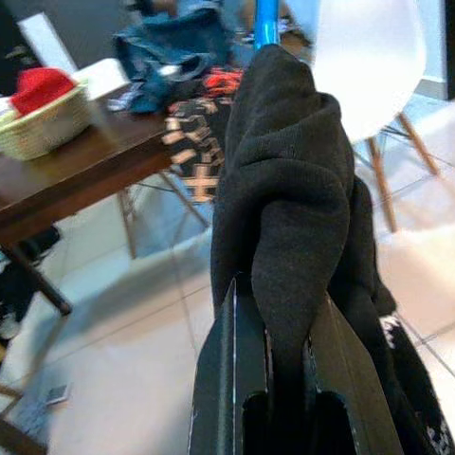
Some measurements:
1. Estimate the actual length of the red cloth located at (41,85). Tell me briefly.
End to end, the red cloth located at (41,85) spans about 12.9 cm.
